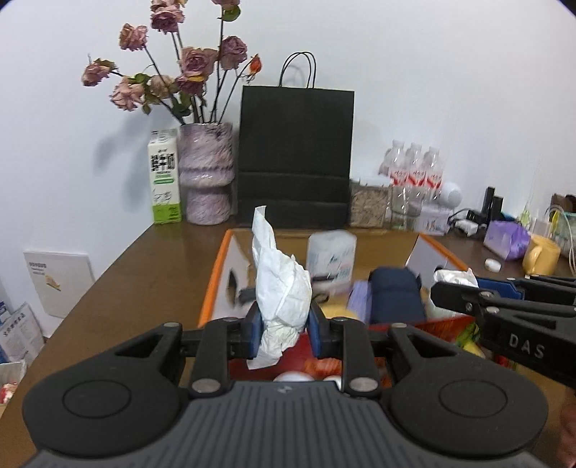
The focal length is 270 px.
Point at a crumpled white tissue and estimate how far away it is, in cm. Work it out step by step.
Pixel: (279, 288)
Endpoints: (255, 287), (311, 290)
Size in the image = √((311 - 255)² + (290 - 287)²) = 56 px
Actual size ≈ 3.0 cm
Depth = focal length · actual size / size in the image = 270 · 3.0 / 56 = 14.5 cm
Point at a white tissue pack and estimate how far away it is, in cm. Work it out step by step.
Pixel: (331, 261)
Endpoints: (327, 295), (333, 230)
Size in the image = √((333 - 327)² + (295 - 230)²) = 65 px
Actual size ≈ 9.2 cm
Depth = focal length · actual size / size in the image = 270 · 9.2 / 65 = 38.2 cm
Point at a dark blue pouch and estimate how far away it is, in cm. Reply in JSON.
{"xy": [394, 295], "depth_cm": 32.4}
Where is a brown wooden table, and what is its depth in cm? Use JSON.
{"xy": [143, 281], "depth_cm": 39.4}
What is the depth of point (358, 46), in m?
0.57
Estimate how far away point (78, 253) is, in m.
0.77
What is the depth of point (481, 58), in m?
0.56
